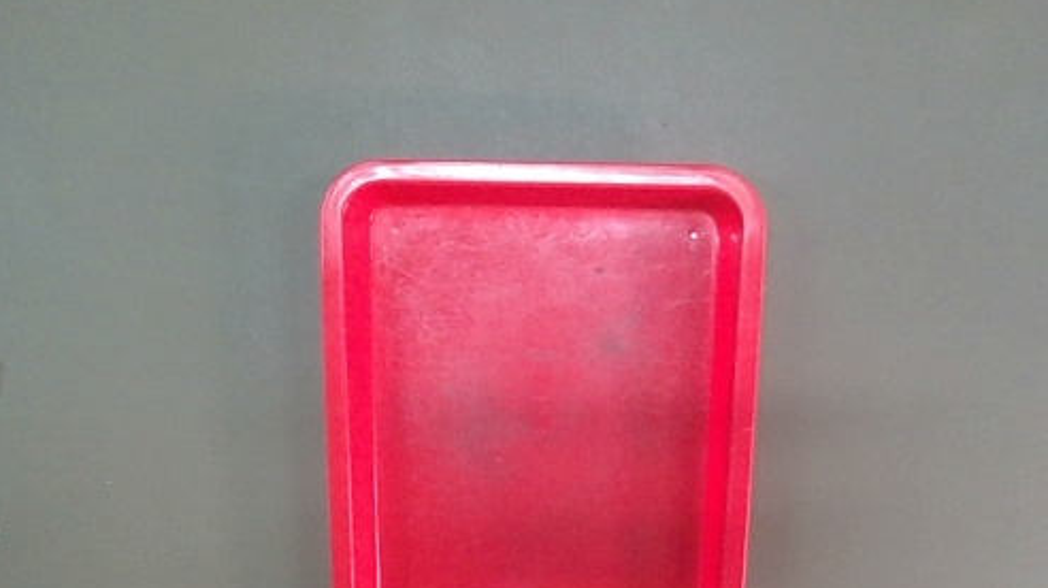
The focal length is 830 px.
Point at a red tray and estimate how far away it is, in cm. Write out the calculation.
Location: (544, 327)
Edge pixels: (328, 422), (752, 428)
Size in pixels = sqrt((752 - 328)^2 + (428 - 422)^2) = 424 px
Physical size ≈ 26.3 cm
Distance = focal length * physical size / size in pixels = 830 * 26.3 / 424 = 51.5 cm
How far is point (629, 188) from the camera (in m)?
0.489
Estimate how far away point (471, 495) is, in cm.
54.7
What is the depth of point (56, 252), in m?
0.523
